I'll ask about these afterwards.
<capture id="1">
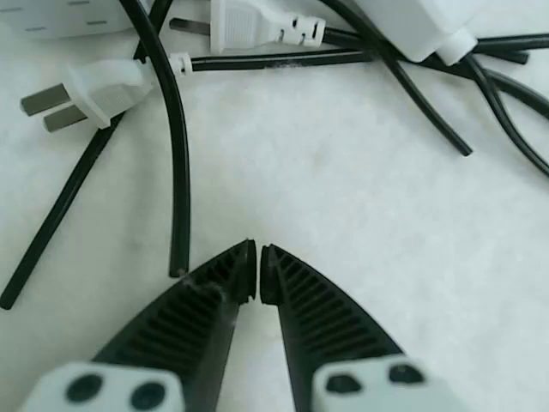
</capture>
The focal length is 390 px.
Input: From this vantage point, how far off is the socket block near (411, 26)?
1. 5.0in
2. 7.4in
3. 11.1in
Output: 1.
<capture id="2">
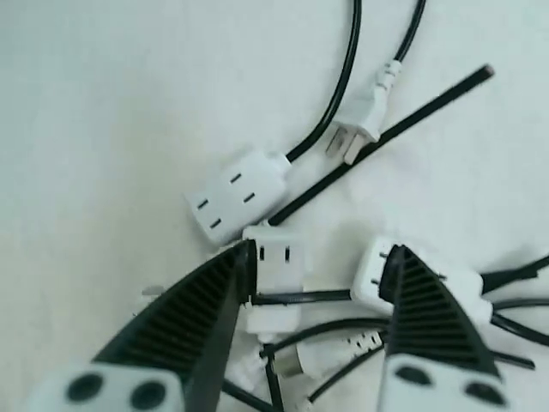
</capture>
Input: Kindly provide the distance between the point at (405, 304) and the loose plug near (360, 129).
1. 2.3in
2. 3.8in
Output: 2.
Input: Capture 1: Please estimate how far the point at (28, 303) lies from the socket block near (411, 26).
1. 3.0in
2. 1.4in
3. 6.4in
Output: 3.
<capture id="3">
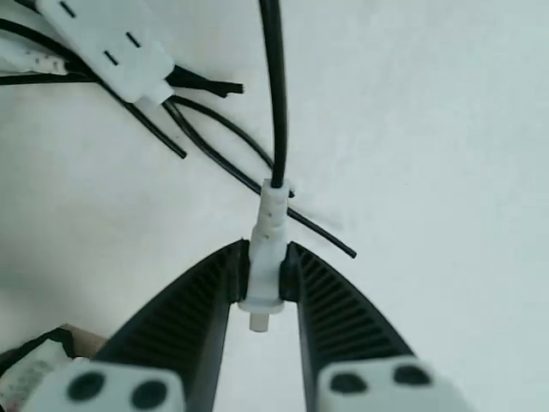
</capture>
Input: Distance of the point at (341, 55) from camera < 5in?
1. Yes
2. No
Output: 2.
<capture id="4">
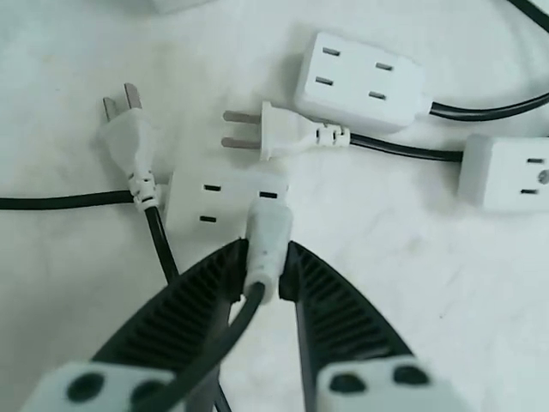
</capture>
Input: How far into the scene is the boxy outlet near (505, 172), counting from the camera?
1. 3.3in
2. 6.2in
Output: 2.
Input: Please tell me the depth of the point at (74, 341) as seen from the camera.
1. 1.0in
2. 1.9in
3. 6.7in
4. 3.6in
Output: 3.
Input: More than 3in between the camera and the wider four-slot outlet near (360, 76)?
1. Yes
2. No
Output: 1.
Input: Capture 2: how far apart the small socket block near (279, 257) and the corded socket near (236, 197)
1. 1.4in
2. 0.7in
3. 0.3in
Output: 1.
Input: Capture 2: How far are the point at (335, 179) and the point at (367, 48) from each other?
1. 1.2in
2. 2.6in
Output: 2.
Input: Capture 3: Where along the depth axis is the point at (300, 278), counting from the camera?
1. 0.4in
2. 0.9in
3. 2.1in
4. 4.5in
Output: 4.
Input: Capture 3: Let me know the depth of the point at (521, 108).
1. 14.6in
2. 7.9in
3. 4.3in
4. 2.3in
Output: 2.
